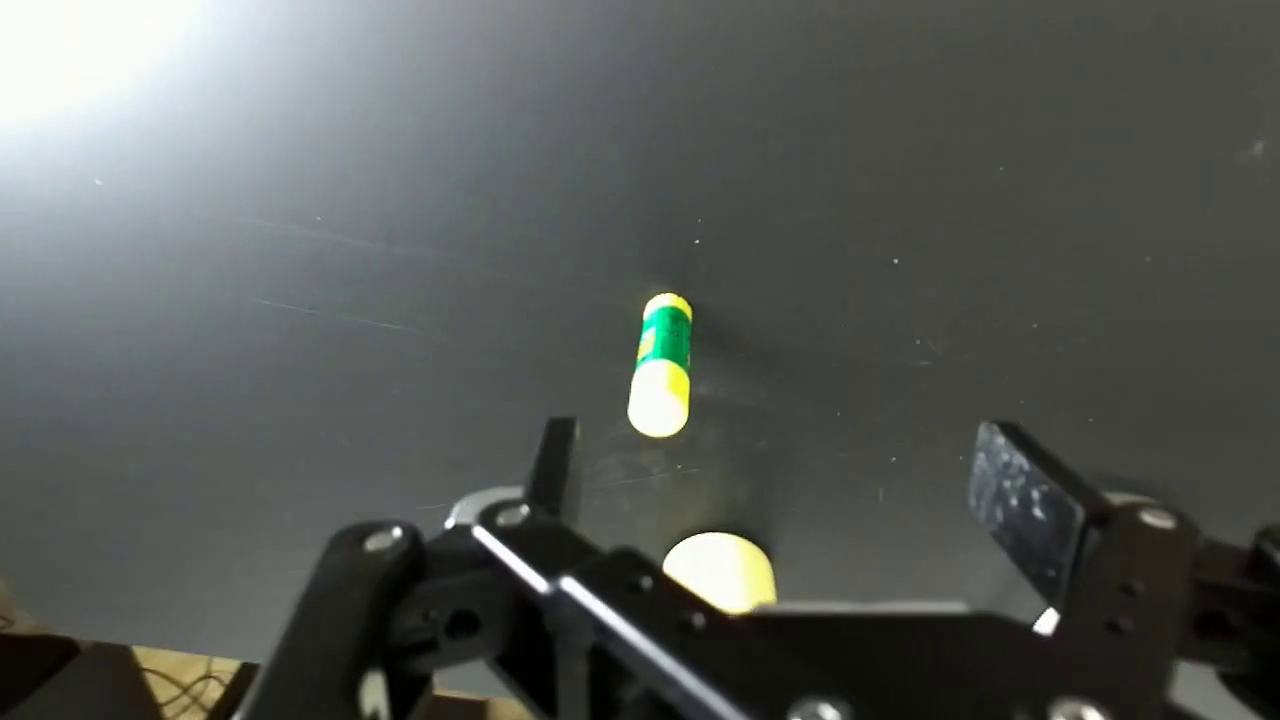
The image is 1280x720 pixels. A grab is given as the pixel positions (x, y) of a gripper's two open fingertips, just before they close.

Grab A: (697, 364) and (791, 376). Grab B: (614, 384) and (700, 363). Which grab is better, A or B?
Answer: B

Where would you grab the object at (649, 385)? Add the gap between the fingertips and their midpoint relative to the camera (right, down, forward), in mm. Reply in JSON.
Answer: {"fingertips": [[615, 377], [708, 386]], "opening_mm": 51, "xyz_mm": [10, 10, 401]}

